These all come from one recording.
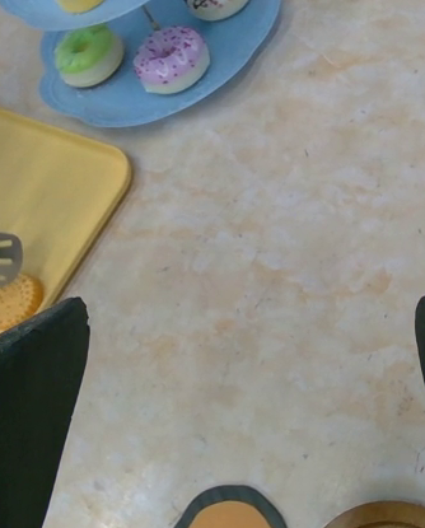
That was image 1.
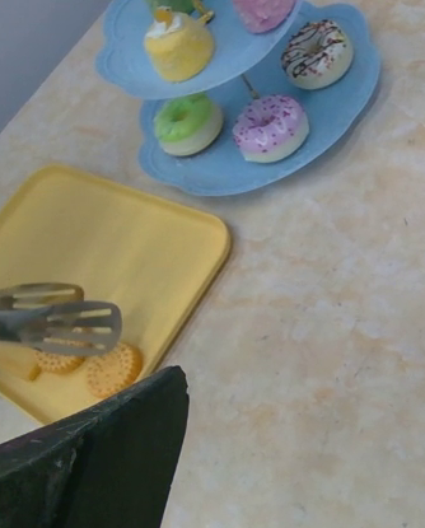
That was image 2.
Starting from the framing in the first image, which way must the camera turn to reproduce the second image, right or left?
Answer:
Left.
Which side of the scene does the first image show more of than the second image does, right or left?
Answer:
Right.
